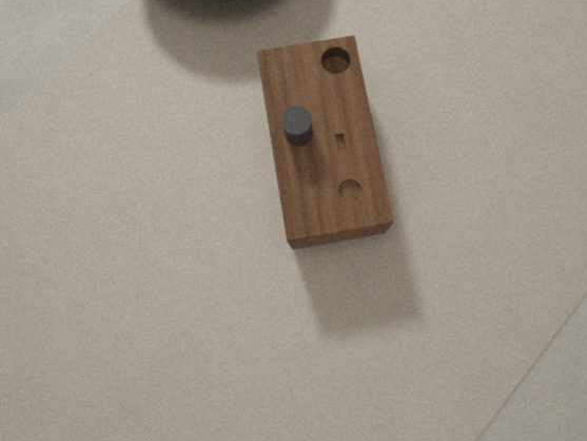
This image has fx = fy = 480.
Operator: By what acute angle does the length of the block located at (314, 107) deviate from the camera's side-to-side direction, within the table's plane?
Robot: About 81°
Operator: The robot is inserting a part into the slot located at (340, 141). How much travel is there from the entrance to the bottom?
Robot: About 0.4 cm
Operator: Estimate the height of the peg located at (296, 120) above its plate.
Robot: About 2.1 cm
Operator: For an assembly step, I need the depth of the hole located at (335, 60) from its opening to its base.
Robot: About 1.3 cm
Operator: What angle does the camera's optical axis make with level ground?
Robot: About 80°
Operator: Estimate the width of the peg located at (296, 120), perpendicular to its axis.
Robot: About 1.8 cm
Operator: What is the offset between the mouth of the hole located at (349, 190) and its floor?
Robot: About 0.4 cm
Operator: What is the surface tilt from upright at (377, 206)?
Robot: About 90°
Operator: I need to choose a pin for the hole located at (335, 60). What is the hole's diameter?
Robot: About 2.0 cm
